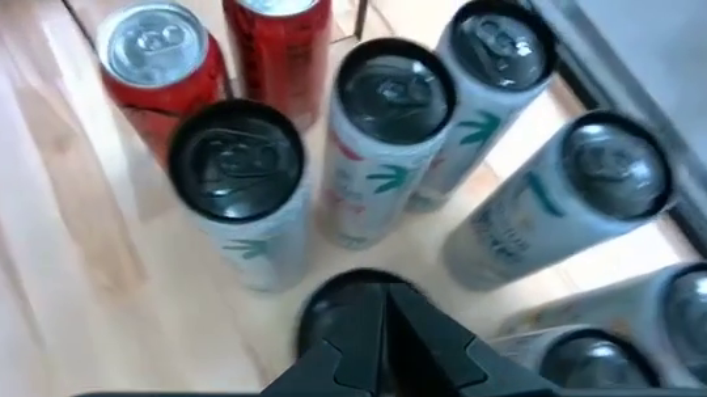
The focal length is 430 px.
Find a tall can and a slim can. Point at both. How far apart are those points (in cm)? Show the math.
Tall can: at (238, 155), depth ≈ 16.6 cm
Slim can: at (591, 189), depth ≈ 17.9 cm
Offset in the image plane ≈ 14.5 cm
Depth offset = 17.9 − 16.6 = 1.3 cm
Straight-line distance = √(offset in the image plane² + depth offset²) = √(14.5² + 1.3²) = 14.6 cm
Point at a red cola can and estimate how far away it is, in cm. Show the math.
Position in the image: (163, 60)
Opposite edges: (118, 104), (211, 36)
Apparent span = √((211 − 118)² + (104 − 36)²) = 115 px
Physical span ≈ 5.9 cm
Distance = focal length × physical span / apparent span = 430 × 5.9 / 115 = 22.1 cm
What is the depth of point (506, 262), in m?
0.250
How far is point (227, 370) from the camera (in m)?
0.327
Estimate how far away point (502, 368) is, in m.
0.064
